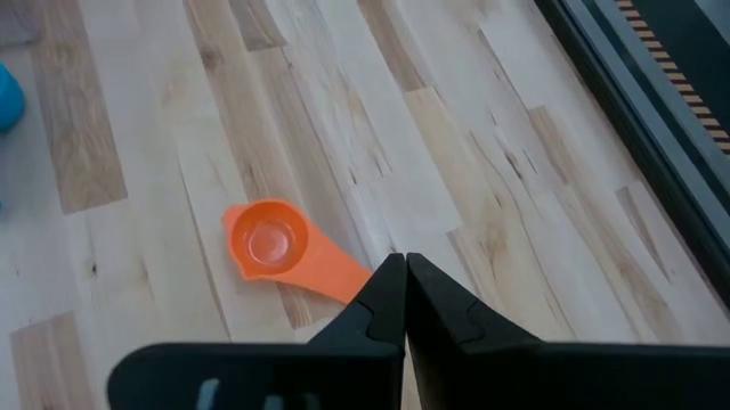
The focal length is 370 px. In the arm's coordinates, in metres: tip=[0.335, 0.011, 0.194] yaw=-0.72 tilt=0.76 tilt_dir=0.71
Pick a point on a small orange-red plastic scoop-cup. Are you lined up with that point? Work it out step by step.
Small orange-red plastic scoop-cup: pixel (285, 252)
Going straight down, the gripper lands at: (348, 324)
Error right in the picture ≈ -0.054 m
Error up in the picture ≈ 0.054 m
Picture right, in the arm's axes = (cos(yaw), sin(yaw)) = (cos(-0.72), sin(-0.72)) = (0.752, -0.659)
Picture up, in the arm's axes = (-sin(yaw), cos(yaw)) = (0.659, 0.752)
Move = error right × picture right + error up × picture up = -0.054 × (0.752, -0.659) + 0.054 × (0.659, 0.752) = (-0.005, 0.076) m
Goal = tip + move = (0.335, 0.011) + (-0.005, 0.076) = (0.330, 0.087) m
Length of the move = √((-0.005)² + 0.076²) = 0.076 m
Lined up (within 0.02 m)? 0.076 ≥ 0.02, so no
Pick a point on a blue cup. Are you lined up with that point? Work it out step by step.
Blue cup: pixel (11, 92)
Going straight down, the gripper lands at: (348, 324)
Error right in the picture ≈ -0.275 m
Error up in the picture ≈ 0.166 m
Picture right, in the arm's axes = (cos(yaw), sin(yaw)) = (cos(-0.72), sin(-0.72)) = (0.752, -0.659)
Picture up, in the arm's axes = (-sin(yaw), cos(yaw)) = (0.659, 0.752)
Move = error right × picture right + error up × picture up = -0.275 × (0.752, -0.659) + 0.166 × (0.659, 0.752) = (-0.097, 0.306) m
Goal = tip + move = (0.335, 0.011) + (-0.097, 0.306) = (0.238, 0.317) m
Length of the move = √((-0.097)² + 0.306²) = 0.321 m
Lined up (within 0.02 m)? 0.321 ≥ 0.02, so no
